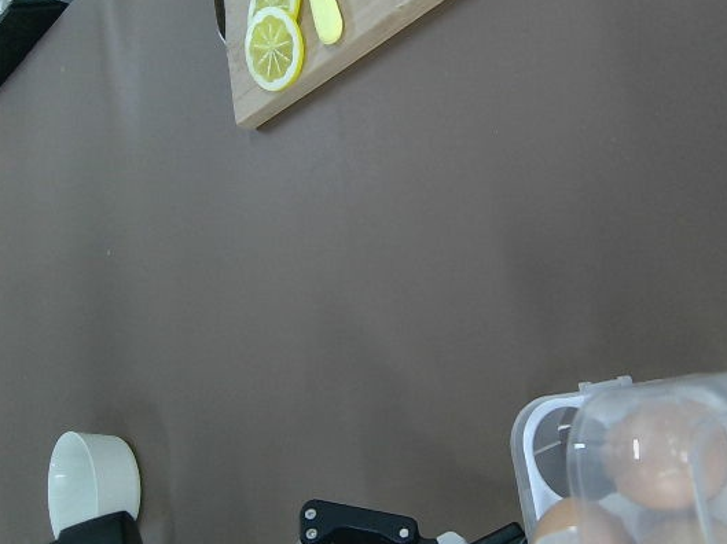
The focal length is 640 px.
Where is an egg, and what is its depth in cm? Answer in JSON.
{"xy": [649, 454], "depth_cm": 23.5}
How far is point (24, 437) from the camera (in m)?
0.820
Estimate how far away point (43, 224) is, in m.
0.815
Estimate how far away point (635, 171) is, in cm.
30.4
